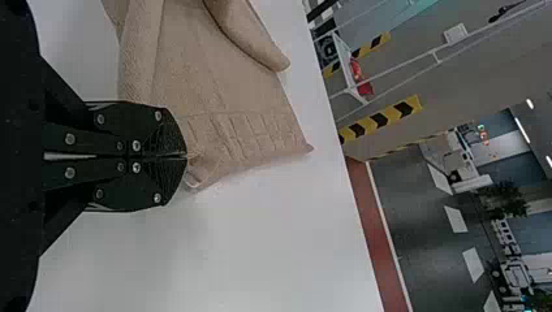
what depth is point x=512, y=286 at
6.96m
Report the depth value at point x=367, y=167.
3.10m
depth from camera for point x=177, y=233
0.23m
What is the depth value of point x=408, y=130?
2.36m
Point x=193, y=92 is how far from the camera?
0.30m
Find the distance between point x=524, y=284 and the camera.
6.98m
